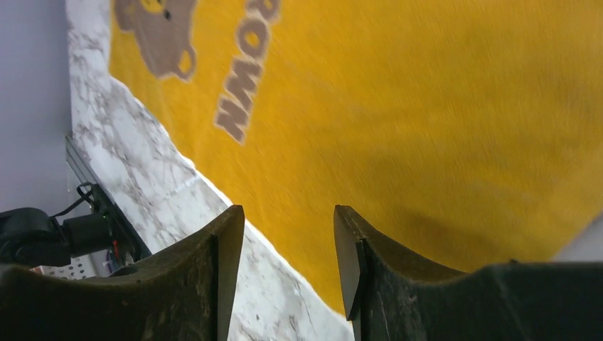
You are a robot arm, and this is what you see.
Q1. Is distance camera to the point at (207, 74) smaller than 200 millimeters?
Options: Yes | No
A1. No

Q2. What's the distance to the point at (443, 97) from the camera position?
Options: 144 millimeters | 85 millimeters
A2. 144 millimeters

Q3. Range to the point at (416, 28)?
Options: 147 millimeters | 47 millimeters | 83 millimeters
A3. 147 millimeters

